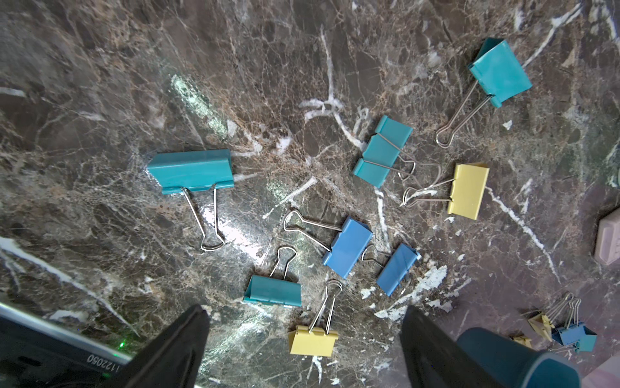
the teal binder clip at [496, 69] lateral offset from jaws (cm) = right by 15.8
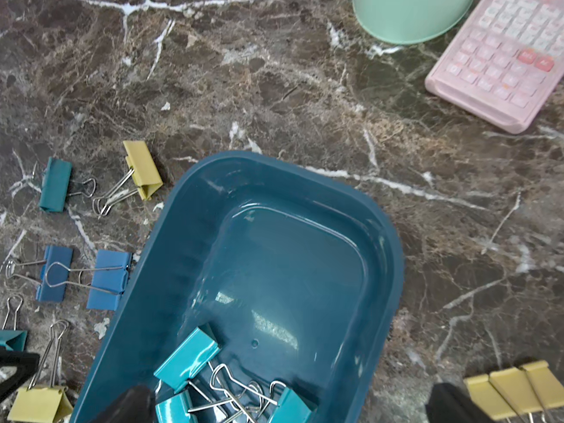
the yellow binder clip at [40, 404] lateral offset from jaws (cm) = left by 21.8
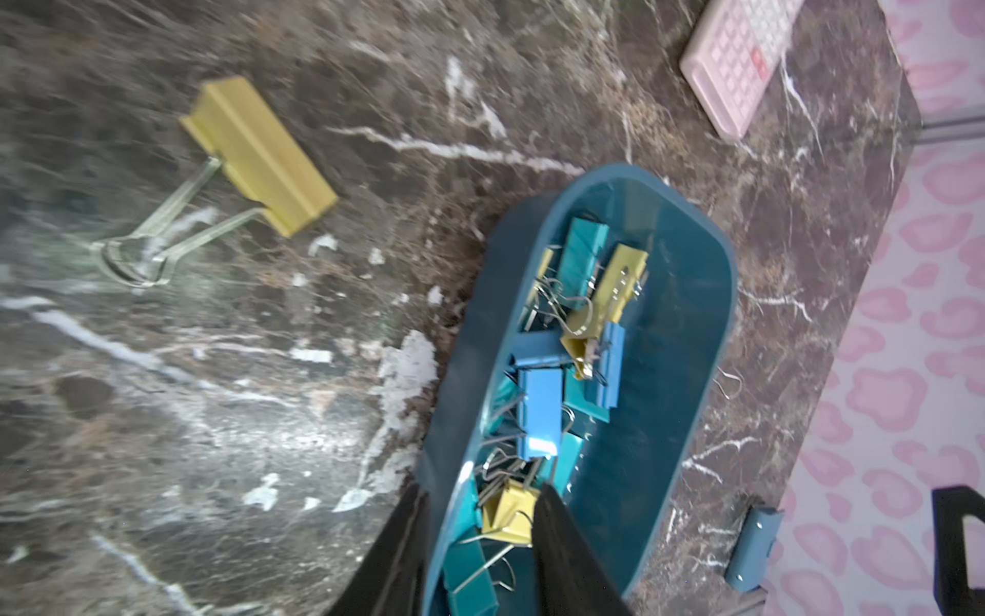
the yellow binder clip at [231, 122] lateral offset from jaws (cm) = left by 8.8
